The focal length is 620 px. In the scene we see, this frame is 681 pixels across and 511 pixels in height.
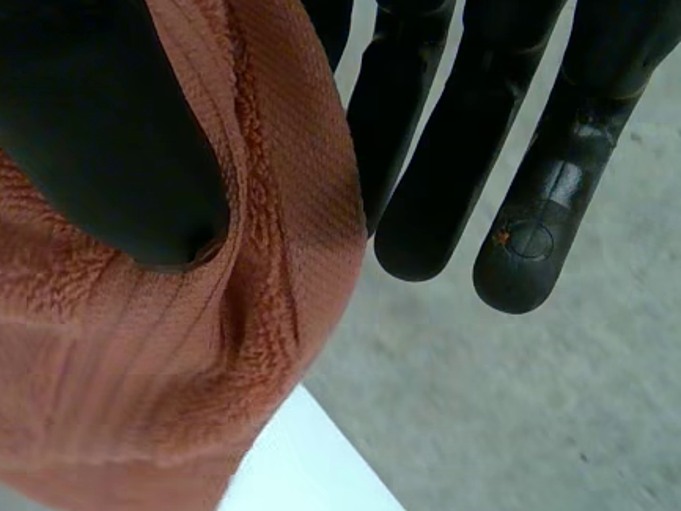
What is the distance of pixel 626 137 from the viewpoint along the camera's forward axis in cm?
60.5

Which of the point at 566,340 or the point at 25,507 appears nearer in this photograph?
the point at 25,507

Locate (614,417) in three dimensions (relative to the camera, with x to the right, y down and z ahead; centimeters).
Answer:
(28.8, 17.1, 65.0)

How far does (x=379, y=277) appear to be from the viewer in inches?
27.42

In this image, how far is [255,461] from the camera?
1.874ft

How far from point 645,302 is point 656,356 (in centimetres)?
5.7

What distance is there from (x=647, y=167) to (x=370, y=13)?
313 millimetres

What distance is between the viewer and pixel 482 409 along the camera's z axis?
68.8 centimetres

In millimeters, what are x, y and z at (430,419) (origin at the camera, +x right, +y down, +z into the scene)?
(103, 188, 706)

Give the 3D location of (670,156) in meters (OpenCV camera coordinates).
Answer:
(0.312, -0.093, 0.597)

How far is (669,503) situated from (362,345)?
368mm

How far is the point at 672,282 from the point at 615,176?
0.118 metres

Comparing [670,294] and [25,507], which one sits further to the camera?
[670,294]

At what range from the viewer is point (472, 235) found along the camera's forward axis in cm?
66.1

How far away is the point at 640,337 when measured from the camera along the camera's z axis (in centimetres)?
63.0

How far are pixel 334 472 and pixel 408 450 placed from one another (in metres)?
0.103

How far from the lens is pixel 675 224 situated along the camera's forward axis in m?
0.605

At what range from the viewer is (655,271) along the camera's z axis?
0.617 m

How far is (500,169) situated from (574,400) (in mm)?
258

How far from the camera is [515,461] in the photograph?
687 millimetres
